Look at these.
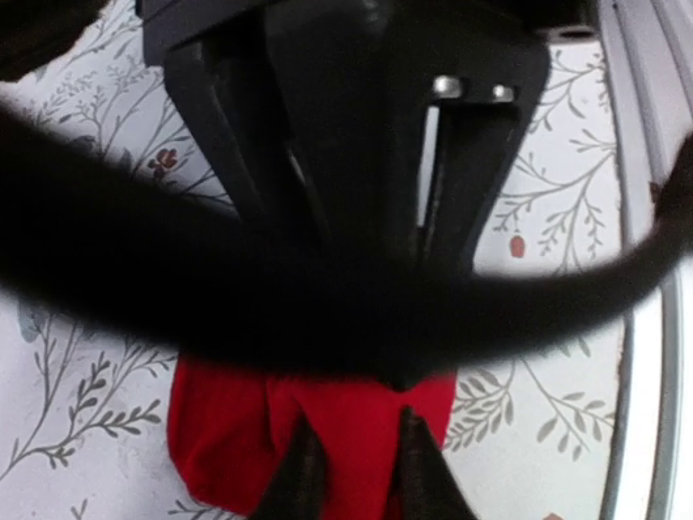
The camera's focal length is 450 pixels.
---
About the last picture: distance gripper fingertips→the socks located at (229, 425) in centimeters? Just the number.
3.7

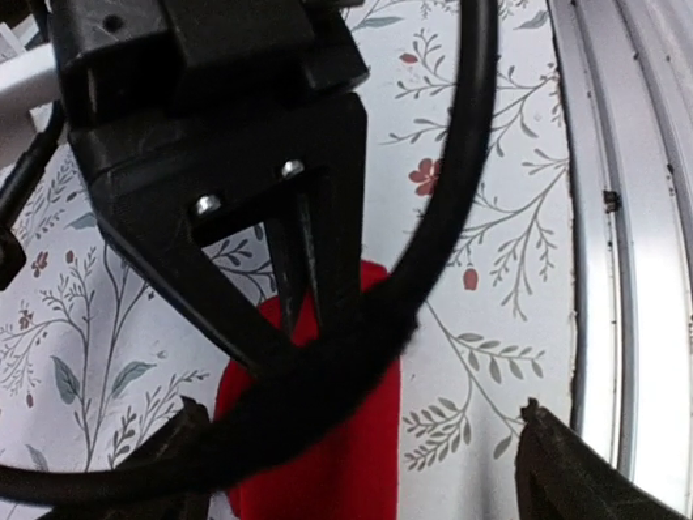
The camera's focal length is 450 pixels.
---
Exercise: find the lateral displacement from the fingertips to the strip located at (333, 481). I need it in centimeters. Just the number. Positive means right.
-0.8

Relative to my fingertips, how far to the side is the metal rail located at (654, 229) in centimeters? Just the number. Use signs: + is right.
10.9

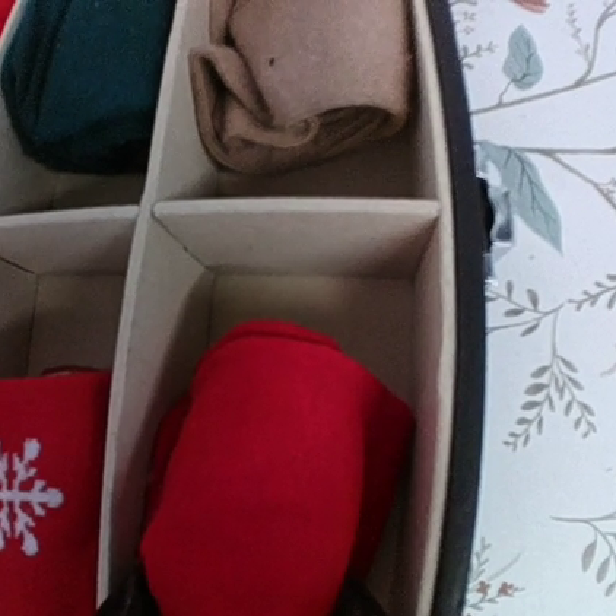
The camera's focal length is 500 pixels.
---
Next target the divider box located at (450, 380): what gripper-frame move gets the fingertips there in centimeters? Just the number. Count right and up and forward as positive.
3.5, 4.8, 0.6

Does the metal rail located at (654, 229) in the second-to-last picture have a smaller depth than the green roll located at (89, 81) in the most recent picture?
No.

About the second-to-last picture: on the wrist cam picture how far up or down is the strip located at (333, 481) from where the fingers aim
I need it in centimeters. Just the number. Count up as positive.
-2.2

